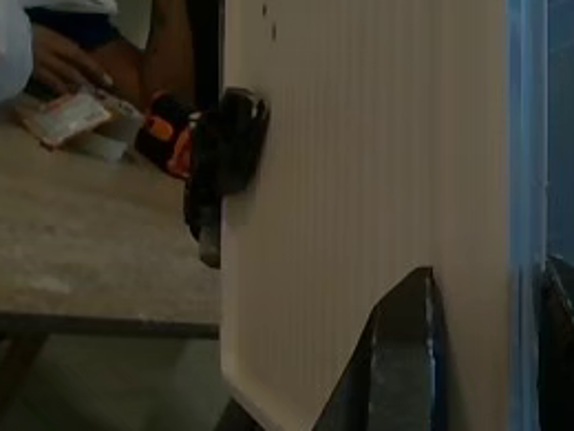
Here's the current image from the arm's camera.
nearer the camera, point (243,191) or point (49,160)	point (243,191)
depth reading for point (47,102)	98.7 centimetres
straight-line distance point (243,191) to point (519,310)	20.7 centimetres
